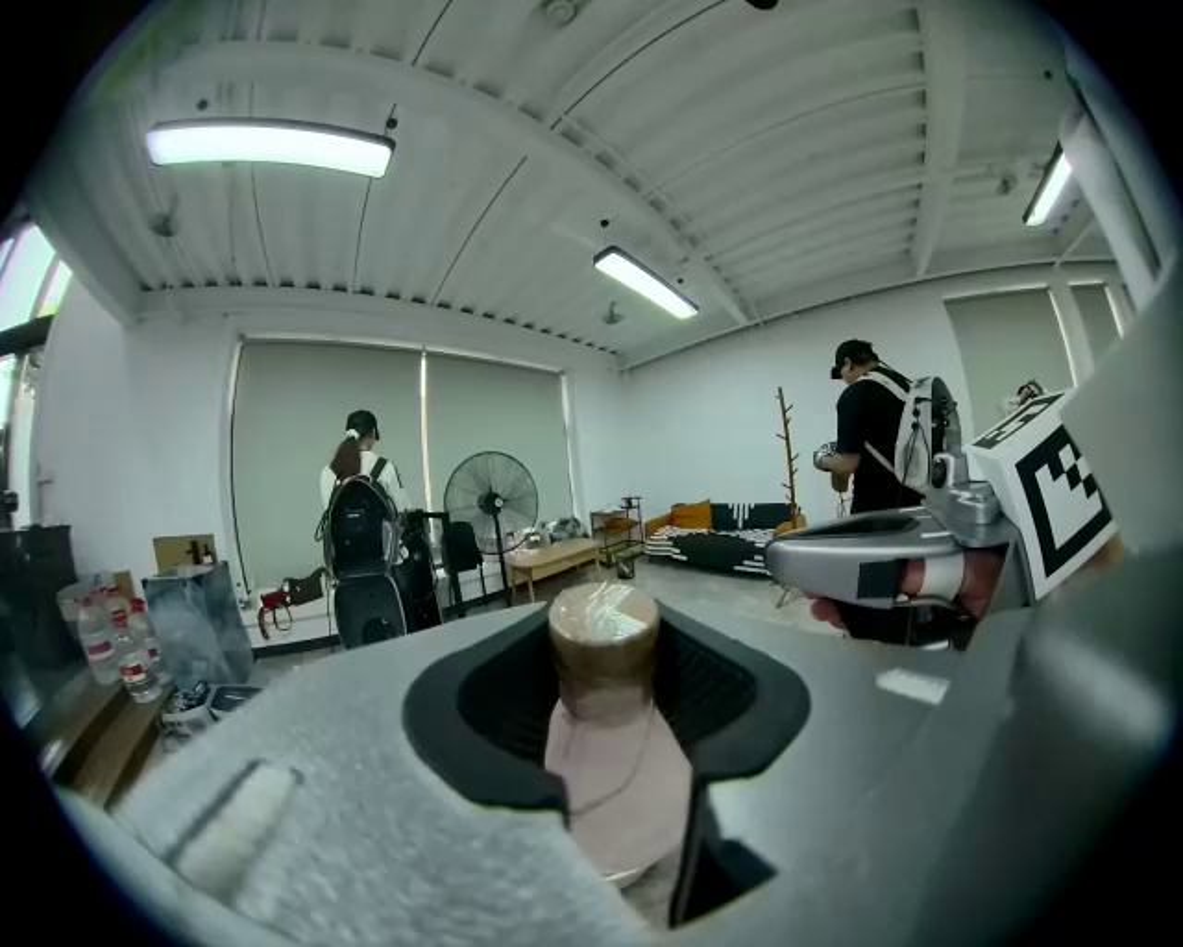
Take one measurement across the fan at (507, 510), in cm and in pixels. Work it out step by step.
Real size: about 59.7 cm
Endpoints: (475, 534), (536, 489)
Size in the image = sqrt((536 - 475)^2 + (534 - 489)^2) = 76 px
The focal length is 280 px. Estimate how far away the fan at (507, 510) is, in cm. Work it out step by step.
Distance from the camera = focal length * real size / size in the image = 280 * 59.7 / 76 = 219.9 cm
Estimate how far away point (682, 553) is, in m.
2.902
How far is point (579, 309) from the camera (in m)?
2.686
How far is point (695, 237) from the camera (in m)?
1.670
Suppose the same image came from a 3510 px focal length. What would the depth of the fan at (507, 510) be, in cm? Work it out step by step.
Distance from the camera = focal length * real size / size in the image = 3510 * 59.7 / 76 = 2757.2 cm
